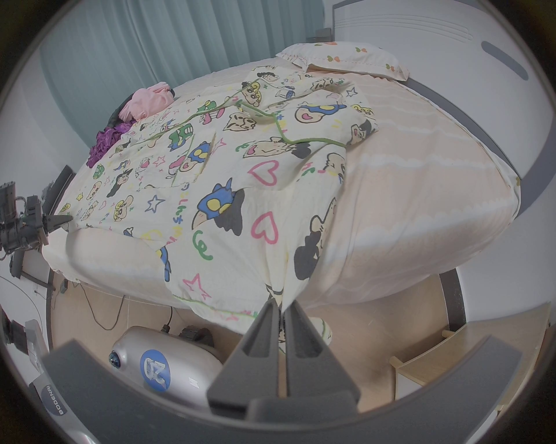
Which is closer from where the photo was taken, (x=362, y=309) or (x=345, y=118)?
(x=345, y=118)

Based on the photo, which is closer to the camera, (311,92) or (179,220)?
(179,220)

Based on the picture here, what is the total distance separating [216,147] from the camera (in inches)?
6.26

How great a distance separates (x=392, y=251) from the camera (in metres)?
0.106

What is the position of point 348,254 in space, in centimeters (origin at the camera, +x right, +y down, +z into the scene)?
(5.3, 2.4, 10.4)

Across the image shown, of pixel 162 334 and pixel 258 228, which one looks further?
pixel 162 334

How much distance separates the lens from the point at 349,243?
0.102 m

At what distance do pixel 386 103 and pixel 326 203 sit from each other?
0.311 metres

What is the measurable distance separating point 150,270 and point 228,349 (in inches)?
20.12

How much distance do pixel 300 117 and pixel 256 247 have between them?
0.436ft

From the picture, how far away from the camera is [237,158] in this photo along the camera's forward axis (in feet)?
0.428

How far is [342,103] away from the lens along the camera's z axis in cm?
18.0

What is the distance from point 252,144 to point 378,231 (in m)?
0.139

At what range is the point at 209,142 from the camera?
0.166 metres

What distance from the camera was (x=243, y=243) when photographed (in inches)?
3.33

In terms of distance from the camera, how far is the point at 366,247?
0.342 ft

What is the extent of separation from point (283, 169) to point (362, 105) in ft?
0.620

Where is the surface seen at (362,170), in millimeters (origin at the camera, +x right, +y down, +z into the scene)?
(80, -49, 125)

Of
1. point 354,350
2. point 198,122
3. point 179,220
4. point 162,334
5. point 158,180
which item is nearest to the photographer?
point 179,220

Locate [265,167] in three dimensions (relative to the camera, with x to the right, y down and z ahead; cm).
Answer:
(-0.9, -3.8, 9.9)

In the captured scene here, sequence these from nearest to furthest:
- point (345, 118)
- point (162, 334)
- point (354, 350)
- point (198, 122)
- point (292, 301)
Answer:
point (292, 301), point (345, 118), point (198, 122), point (162, 334), point (354, 350)

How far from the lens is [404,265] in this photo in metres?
0.122

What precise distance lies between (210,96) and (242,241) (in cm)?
36.4
